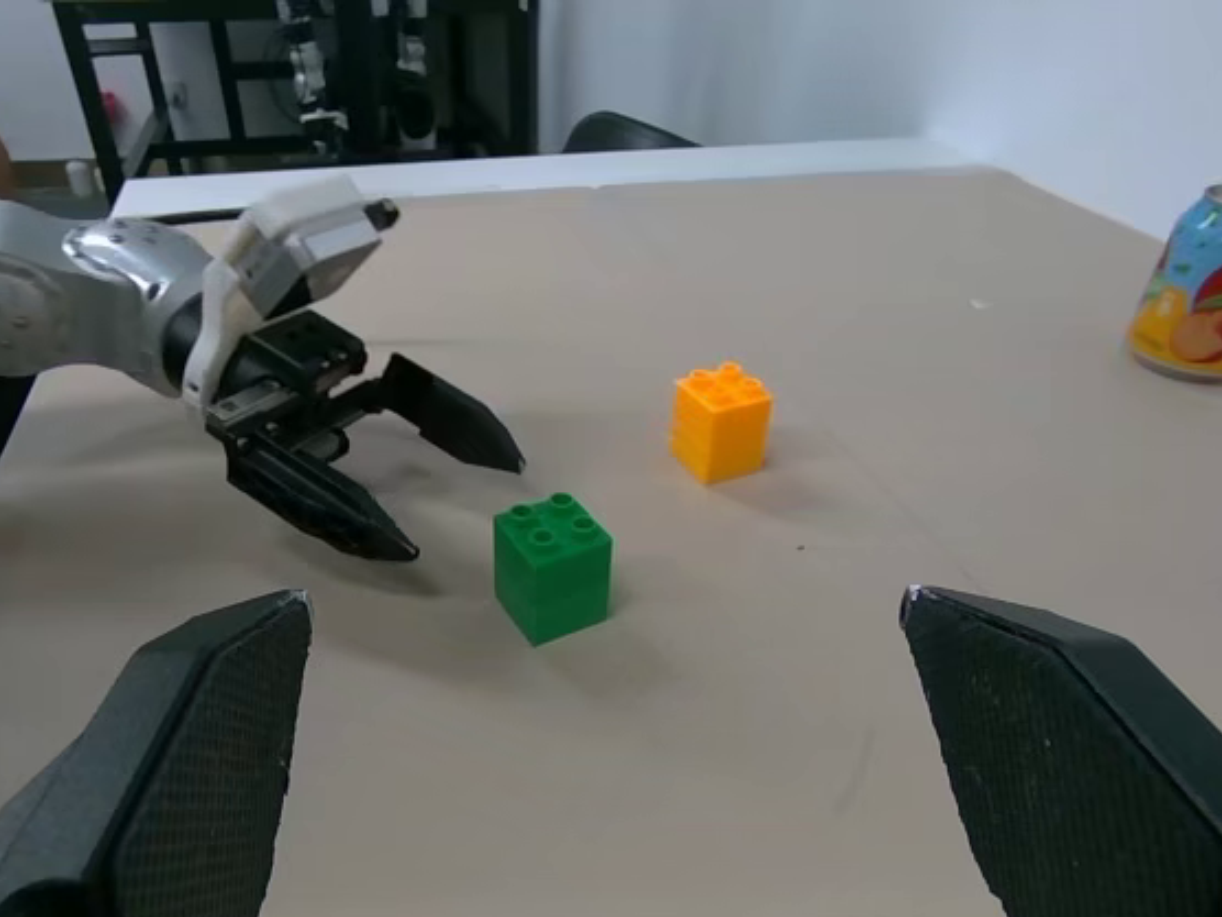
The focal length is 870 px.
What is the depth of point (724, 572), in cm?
33.2
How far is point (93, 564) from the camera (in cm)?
33.5
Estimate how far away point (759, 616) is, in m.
0.312
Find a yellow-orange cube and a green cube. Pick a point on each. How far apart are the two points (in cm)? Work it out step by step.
Yellow-orange cube: at (724, 405), depth ≈ 37.0 cm
Green cube: at (552, 555), depth ≈ 29.1 cm
Difference across the image ≈ 9.7 cm
Depth difference = 37.0 - 29.1 = 7.9 cm
Total distance = sqrt(difference across the image^2 + depth difference^2) = sqrt(9.7^2 + 7.9^2) = 12.5 cm
